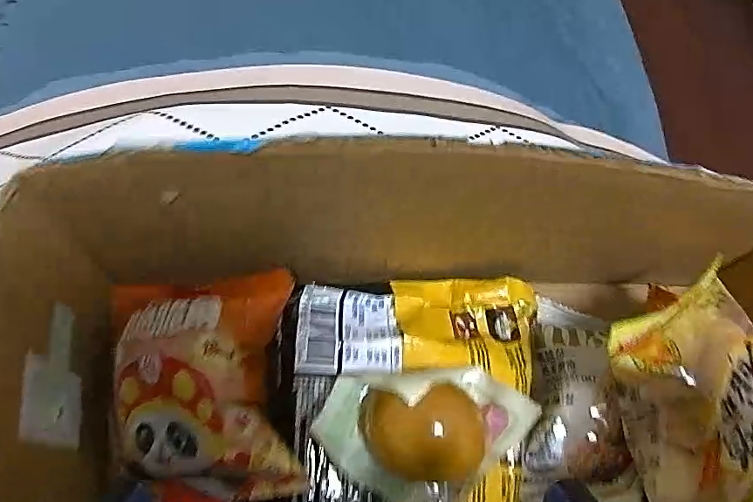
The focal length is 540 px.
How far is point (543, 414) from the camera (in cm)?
21.0
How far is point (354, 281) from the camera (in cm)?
23.4
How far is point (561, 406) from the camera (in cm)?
20.9
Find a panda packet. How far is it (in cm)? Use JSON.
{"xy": [192, 348], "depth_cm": 18.2}
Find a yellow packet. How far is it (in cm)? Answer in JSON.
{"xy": [691, 367], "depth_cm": 16.5}
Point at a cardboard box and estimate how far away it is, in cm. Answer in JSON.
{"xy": [366, 210], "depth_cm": 18.2}
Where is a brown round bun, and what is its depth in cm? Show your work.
Position in the image: (434, 439)
Edge pixels: (363, 436), (484, 430)
Apparent size = sqrt((484 - 363)^2 + (436 - 430)^2) = 121 px
True size ≈ 4.3 cm
Distance from the camera = focal length * true size / apparent size = 540 * 4.3 / 121 = 19.2 cm
